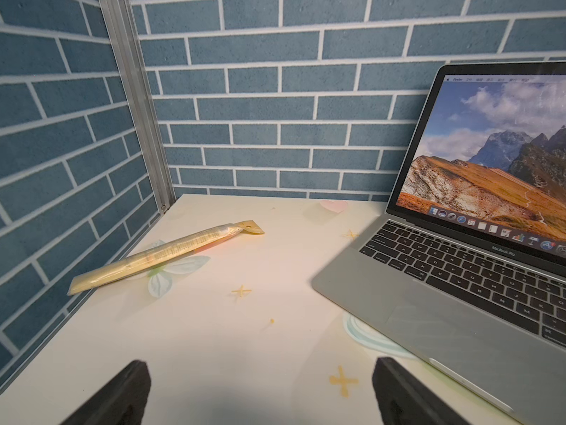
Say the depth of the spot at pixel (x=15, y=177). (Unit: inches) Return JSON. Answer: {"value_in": 9.3}
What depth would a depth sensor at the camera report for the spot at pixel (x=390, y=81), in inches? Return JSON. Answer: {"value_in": 16.0}
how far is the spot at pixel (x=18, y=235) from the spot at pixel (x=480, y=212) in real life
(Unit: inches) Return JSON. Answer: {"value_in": 22.6}
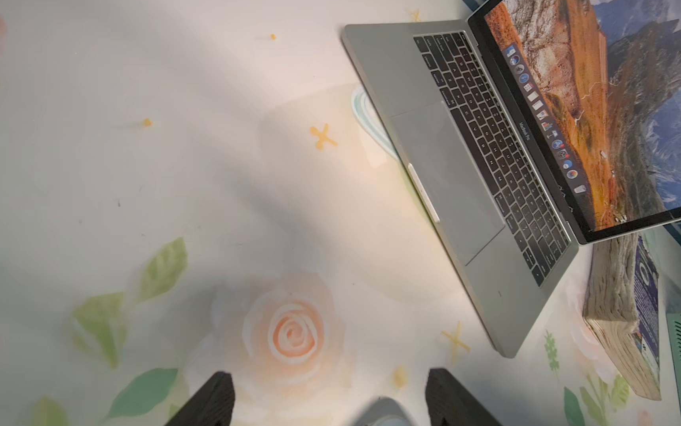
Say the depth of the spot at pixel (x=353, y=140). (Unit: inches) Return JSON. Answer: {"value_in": 8.7}
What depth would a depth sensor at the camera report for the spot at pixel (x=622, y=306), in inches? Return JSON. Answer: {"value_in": 12.2}
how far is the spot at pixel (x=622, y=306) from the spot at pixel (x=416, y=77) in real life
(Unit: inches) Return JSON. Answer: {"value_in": 13.1}
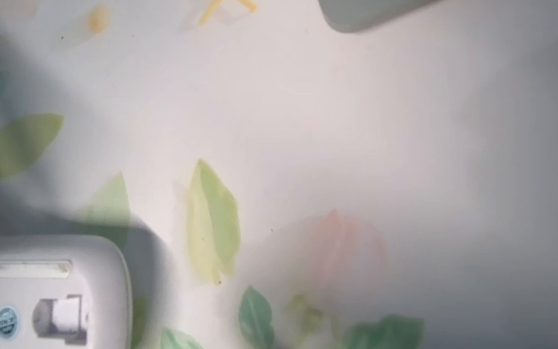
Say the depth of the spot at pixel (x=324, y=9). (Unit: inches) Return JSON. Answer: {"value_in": 5.3}
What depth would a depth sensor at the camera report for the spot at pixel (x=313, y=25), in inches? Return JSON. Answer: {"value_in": 5.3}
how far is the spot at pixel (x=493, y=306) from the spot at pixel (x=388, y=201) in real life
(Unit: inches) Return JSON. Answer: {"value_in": 1.7}
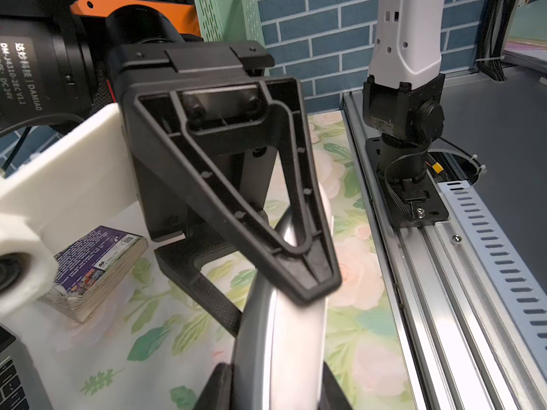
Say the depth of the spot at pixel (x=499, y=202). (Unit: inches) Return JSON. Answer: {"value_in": 14.5}
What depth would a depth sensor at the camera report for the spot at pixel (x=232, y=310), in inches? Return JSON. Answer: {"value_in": 5.4}
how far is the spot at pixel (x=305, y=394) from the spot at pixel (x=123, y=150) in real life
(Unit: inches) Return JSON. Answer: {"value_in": 3.7}
